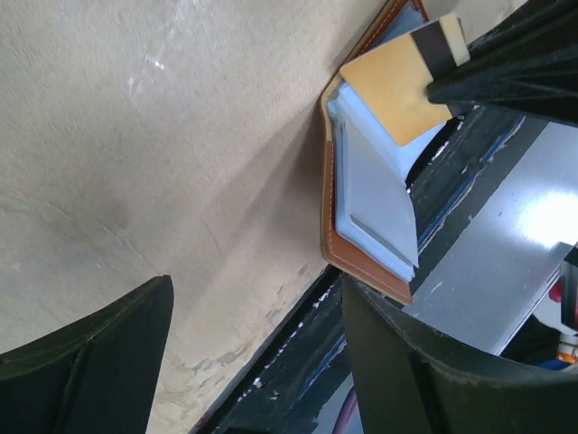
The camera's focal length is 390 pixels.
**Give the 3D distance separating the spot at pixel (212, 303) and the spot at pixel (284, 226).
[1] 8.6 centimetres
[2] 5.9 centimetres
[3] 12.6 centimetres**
2

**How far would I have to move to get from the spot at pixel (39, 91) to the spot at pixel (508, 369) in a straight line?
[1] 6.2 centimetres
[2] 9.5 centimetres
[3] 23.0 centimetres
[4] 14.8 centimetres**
4

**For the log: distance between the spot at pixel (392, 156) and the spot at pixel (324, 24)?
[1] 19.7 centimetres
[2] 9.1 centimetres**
2

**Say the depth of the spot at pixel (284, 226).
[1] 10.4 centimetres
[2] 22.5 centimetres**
2

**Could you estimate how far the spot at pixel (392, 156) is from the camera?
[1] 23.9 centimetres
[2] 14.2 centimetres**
1

